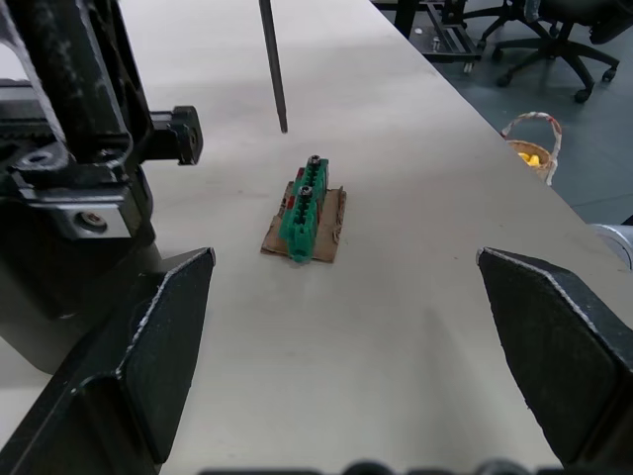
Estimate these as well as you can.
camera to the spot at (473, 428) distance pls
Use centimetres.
It's about 10.2 centimetres away.
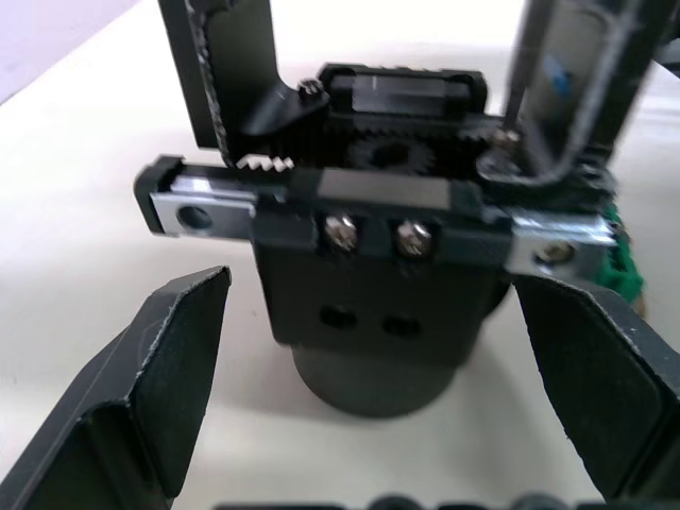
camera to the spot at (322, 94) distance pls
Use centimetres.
It's about 8.6 centimetres away.
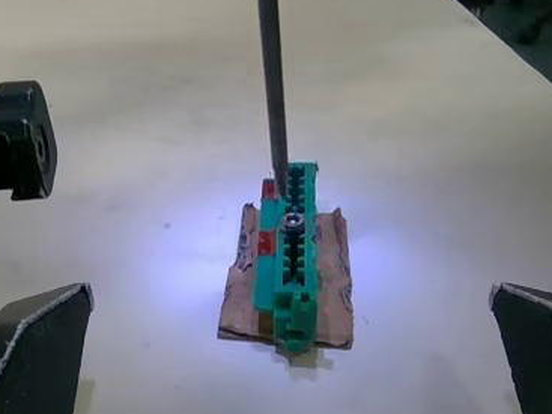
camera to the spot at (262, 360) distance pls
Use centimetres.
It's about 12.0 centimetres away.
